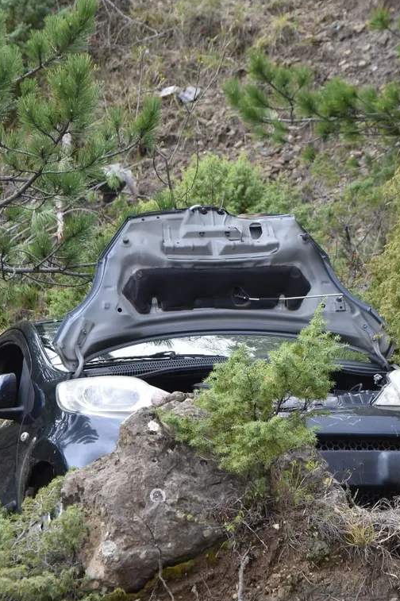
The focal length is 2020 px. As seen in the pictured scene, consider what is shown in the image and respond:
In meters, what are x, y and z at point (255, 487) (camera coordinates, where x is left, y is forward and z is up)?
(-0.22, 8.01, -0.74)

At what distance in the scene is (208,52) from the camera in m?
29.3

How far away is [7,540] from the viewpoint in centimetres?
789

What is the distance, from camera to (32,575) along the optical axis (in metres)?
7.62

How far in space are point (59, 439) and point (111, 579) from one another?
4.42ft

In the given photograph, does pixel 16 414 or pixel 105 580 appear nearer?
pixel 105 580

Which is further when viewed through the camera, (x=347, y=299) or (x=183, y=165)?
(x=183, y=165)

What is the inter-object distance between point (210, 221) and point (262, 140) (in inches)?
569

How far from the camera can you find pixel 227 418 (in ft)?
26.0

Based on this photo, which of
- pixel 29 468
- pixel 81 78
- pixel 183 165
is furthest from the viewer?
pixel 183 165

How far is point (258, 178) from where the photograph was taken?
843 inches

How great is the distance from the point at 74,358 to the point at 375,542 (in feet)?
8.80

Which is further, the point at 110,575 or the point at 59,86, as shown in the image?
the point at 59,86

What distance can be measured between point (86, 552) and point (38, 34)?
420cm

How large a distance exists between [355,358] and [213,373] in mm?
2659

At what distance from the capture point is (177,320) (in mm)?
10914

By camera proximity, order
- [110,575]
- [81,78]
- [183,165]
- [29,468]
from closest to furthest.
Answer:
[110,575], [29,468], [81,78], [183,165]

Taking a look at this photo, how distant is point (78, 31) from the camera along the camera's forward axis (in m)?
11.2

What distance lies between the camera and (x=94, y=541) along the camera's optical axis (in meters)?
7.78

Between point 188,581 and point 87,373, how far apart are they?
7.12ft

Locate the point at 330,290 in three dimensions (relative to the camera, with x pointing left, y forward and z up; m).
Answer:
(-0.75, 11.57, 0.06)

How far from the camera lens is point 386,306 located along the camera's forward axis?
11.8m

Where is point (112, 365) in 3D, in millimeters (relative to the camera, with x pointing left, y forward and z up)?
(434, 9999, -322)
